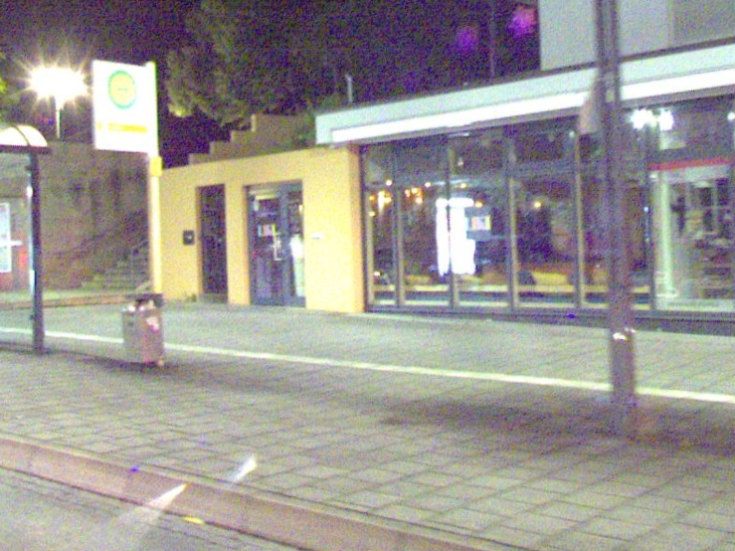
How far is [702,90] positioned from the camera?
39.8 ft

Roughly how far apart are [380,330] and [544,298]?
2.51 meters

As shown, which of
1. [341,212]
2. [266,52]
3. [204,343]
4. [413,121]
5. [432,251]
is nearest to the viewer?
[204,343]

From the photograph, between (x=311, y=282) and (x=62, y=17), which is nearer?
(x=311, y=282)

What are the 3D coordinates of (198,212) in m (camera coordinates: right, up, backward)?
(-3.35, 1.20, -19.31)

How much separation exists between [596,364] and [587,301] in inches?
150

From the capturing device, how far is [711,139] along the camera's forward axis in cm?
1402

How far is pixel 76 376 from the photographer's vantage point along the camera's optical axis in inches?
392

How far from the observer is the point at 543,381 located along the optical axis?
941cm

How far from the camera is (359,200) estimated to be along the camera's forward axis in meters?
16.5

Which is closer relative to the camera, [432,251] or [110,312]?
[110,312]

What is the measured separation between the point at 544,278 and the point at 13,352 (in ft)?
23.9

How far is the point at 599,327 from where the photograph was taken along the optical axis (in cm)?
1365

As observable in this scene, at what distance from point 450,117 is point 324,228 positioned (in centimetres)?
338

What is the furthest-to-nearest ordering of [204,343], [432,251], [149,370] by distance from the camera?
1. [432,251]
2. [204,343]
3. [149,370]

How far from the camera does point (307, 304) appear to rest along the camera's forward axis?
1711cm

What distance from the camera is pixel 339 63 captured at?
25466 millimetres

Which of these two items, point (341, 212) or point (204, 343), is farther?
point (341, 212)

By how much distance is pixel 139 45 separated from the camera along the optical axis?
63198mm

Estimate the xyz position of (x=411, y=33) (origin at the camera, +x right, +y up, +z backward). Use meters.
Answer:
(1.12, 6.05, -25.33)

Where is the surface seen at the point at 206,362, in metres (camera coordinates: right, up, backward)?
(-1.80, -0.94, -11.05)

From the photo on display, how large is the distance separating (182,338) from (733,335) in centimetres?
700

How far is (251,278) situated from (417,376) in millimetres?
8939
